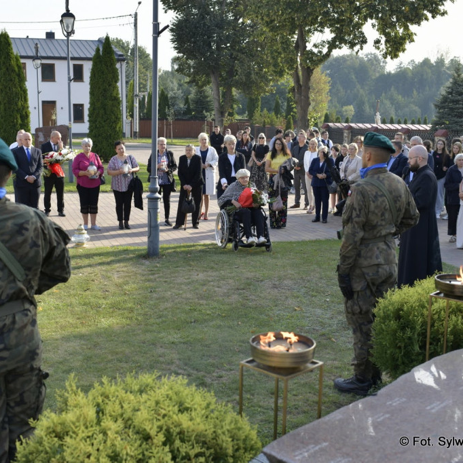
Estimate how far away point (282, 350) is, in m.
3.28
